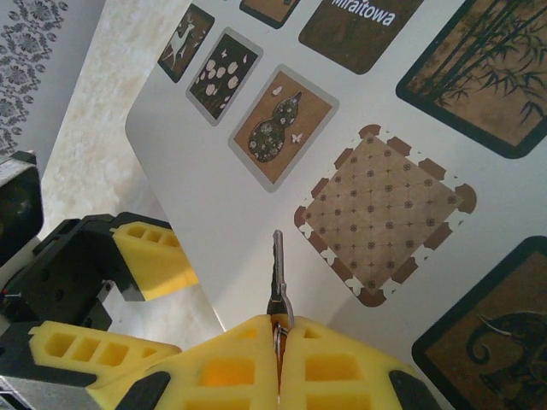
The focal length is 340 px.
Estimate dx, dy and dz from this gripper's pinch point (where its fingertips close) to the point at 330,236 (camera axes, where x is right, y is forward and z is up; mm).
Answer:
(16, 6, 27)

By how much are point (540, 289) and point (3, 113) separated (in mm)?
745

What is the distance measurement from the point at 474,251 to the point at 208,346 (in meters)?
0.063

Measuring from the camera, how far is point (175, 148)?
0.550ft

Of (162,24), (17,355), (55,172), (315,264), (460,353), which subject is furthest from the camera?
(55,172)

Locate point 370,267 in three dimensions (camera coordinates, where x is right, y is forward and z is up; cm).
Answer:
(2.6, 8.9, -1.6)

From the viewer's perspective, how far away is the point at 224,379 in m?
0.072

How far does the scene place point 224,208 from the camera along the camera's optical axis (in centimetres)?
13.3

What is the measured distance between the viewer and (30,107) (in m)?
0.595

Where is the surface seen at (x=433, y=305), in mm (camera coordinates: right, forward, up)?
(37, 77, -22)

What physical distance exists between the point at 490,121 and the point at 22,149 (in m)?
0.730

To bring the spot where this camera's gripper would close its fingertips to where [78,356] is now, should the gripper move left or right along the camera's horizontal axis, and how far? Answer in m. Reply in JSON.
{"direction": "left", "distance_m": 0.085}

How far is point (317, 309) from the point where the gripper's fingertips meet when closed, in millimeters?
14

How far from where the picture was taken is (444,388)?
7.3 centimetres

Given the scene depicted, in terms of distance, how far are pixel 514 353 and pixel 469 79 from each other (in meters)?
0.064

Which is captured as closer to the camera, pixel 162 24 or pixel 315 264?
pixel 315 264

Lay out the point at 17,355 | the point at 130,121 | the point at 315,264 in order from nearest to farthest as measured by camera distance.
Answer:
the point at 315,264 → the point at 17,355 → the point at 130,121

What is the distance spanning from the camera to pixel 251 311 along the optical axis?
113mm

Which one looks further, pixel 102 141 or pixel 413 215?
pixel 102 141

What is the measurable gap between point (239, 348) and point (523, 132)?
0.260 ft

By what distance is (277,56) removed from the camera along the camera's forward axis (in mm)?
134

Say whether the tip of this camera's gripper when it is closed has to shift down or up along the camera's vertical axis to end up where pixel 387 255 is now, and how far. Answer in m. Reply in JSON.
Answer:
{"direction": "up", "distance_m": 0.023}

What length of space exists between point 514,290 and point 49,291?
20.3cm

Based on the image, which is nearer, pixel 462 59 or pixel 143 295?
pixel 462 59

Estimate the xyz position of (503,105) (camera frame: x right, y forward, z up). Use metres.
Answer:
(0.054, 0.078, 0.024)

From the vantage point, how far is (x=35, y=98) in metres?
0.598

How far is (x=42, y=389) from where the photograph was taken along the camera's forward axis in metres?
0.131
